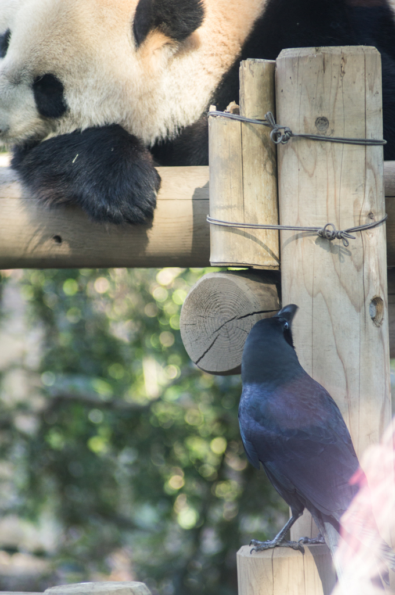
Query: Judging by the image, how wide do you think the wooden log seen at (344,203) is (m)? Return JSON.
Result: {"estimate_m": 0.15}
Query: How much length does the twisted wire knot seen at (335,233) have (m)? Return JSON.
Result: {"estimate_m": 0.06}
